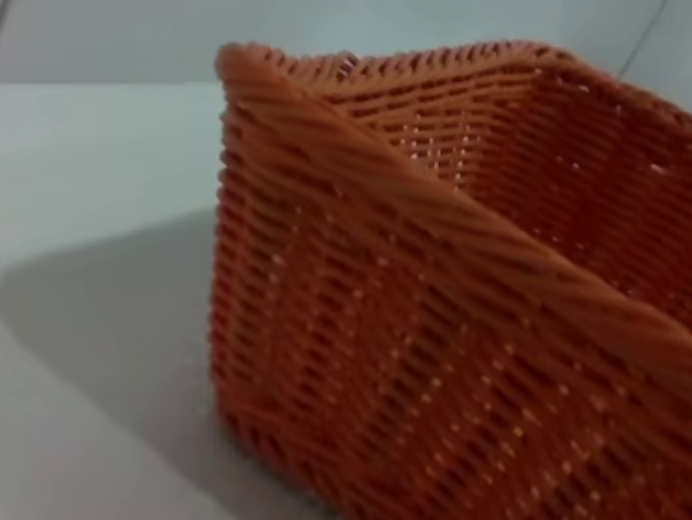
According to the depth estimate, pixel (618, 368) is 8.8 inches from the camera.
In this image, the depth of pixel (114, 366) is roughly 12.1 inches.
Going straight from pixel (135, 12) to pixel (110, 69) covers 1.1 inches.
